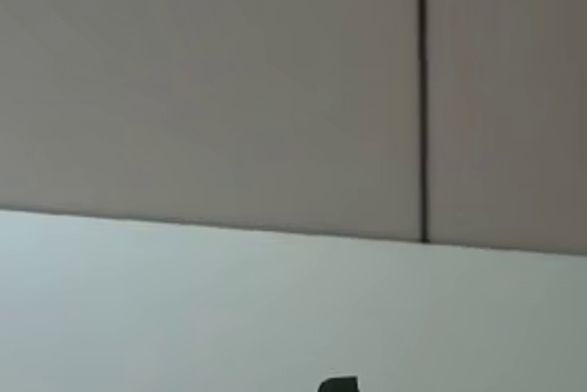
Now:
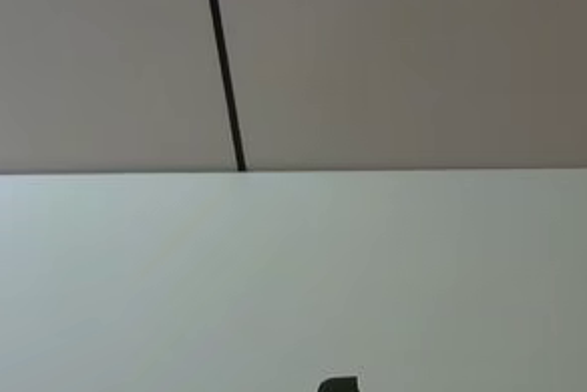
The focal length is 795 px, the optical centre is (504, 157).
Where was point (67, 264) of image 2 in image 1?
[274, 324]
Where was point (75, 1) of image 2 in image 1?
[306, 70]
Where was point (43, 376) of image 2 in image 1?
out of view
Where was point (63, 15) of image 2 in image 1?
[292, 82]
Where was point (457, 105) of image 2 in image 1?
out of view
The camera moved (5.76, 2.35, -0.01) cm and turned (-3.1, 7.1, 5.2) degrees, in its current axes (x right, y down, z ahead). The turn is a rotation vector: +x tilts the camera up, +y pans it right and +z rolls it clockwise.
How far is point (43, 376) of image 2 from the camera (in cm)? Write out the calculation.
Match in image 1: out of view, so can't triangulate
Depth by eye ≈ 33.1 cm
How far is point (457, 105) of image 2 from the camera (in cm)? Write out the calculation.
Match in image 1: out of view, so can't triangulate
Depth by eye ≈ 44.2 cm
